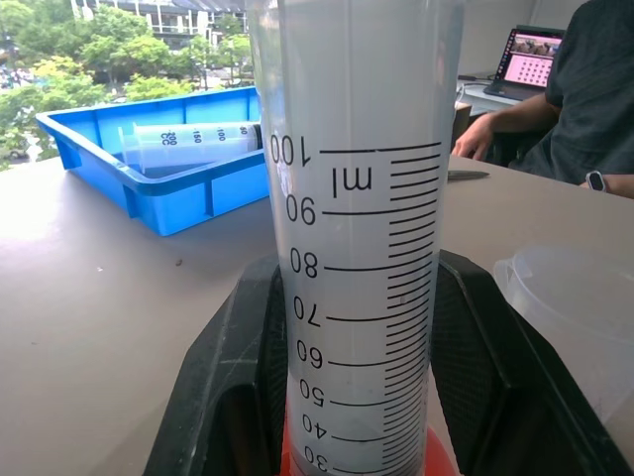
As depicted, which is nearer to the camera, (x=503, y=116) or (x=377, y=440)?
(x=377, y=440)

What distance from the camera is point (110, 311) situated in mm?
234

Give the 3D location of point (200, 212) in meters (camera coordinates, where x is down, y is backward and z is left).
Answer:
(-0.025, -0.334, 0.101)

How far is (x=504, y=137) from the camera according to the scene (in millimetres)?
888

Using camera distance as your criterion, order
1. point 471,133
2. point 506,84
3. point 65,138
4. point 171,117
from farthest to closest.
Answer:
point 506,84, point 471,133, point 171,117, point 65,138

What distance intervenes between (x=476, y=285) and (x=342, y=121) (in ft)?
0.129

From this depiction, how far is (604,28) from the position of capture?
78.6 centimetres

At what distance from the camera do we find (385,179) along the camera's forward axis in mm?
63

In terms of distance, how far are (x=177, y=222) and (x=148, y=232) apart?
1.01 inches

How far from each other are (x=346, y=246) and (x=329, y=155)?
0.63 inches

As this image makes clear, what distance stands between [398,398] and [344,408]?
0.038ft

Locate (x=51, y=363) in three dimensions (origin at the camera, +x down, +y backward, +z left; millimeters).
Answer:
(62, -196, 135)

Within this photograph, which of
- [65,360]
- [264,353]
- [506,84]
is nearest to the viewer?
[264,353]

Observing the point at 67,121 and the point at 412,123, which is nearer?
the point at 412,123

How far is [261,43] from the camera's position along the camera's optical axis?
0.064 m

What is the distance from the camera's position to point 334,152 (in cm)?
6.2

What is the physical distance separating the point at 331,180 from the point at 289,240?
1.5cm

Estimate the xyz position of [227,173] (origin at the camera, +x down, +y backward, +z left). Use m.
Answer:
(-0.058, -0.330, 0.077)

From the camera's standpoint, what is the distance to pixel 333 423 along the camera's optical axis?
0.083 meters

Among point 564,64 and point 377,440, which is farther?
point 564,64

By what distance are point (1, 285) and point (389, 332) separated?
0.911 feet

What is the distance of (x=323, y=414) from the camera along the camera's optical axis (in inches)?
3.26

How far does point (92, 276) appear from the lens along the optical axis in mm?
264
